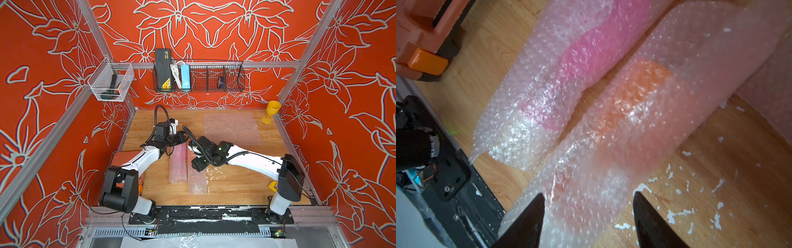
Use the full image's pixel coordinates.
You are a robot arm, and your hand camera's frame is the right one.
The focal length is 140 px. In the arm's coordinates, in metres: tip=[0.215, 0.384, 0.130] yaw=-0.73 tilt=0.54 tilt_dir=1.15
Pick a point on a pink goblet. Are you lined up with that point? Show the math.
Pink goblet: at (581, 60)
Spot straight below the gripper: (605, 163)
Gap right in the image ≈ -0.018 m
Gap up in the image ≈ 0.111 m
Image right, in the arm's axes = (cos(yaw), sin(yaw)) = (cos(-0.73), sin(-0.73)) = (0.745, -0.667)
Image up, in the arm's axes = (-sin(yaw), cos(yaw)) = (0.667, 0.745)
Move = gap right × image right + gap up × image up = -0.018 × (0.745, -0.667) + 0.111 × (0.667, 0.745) = (0.061, 0.095) m
Goal = tip + move = (0.215, 0.384) + (0.061, 0.095) = (0.276, 0.479) m
Length of the move = √(0.061² + 0.095²) = 0.113 m
Lined up (within 0.02 m)? 0.113 ≥ 0.02, so no
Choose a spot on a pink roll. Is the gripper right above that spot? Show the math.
Pink roll: at (533, 90)
Spot straight below the gripper: (605, 163)
Gap right in the image ≈ -0.066 m
Gap up in the image ≈ 0.082 m
Image right, in the arm's axes = (cos(yaw), sin(yaw)) = (cos(-0.73), sin(-0.73)) = (0.745, -0.667)
Image up, in the arm's axes = (-sin(yaw), cos(yaw)) = (0.667, 0.745)
Move = gap right × image right + gap up × image up = -0.066 × (0.745, -0.667) + 0.082 × (0.667, 0.745) = (0.006, 0.105) m
Goal = tip + move = (0.215, 0.384) + (0.006, 0.105) = (0.221, 0.489) m
Length of the move = √(0.006² + 0.105²) = 0.105 m
Lined up (within 0.02 m)? 0.105 ≥ 0.02, so no
